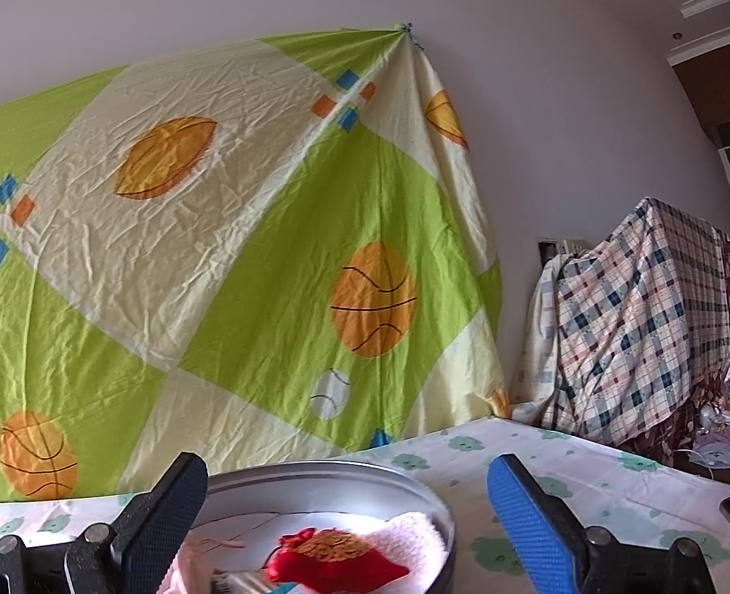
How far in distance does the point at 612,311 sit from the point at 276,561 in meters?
0.662

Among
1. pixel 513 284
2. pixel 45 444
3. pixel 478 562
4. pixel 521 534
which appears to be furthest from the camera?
pixel 513 284

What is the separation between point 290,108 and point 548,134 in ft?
1.999

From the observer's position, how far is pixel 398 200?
1.830 feet

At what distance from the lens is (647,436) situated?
1.667 feet

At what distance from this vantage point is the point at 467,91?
0.653 metres

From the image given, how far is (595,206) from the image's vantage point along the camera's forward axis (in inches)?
31.17

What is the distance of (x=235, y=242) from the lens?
45.2cm

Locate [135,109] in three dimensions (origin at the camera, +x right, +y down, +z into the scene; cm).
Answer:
(-32.9, -29.6, 41.2)

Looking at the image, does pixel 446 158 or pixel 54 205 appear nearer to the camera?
pixel 54 205

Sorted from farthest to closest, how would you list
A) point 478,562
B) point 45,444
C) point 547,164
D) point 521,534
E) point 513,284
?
point 547,164 → point 513,284 → point 45,444 → point 478,562 → point 521,534

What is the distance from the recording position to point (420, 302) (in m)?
0.556

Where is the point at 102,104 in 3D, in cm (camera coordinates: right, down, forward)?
(-38.5, -31.6, 39.0)

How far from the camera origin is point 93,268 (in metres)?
0.377

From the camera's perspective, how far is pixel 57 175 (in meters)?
0.360

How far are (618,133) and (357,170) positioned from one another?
3.183 feet

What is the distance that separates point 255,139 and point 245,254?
176mm

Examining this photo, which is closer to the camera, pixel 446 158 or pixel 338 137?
pixel 338 137

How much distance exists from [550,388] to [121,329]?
67.9 centimetres

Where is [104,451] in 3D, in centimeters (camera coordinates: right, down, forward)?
(-35.7, 19.7, 37.0)

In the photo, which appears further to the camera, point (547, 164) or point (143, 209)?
point (547, 164)

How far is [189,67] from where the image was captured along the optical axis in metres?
0.448

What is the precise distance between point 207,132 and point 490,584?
603 mm
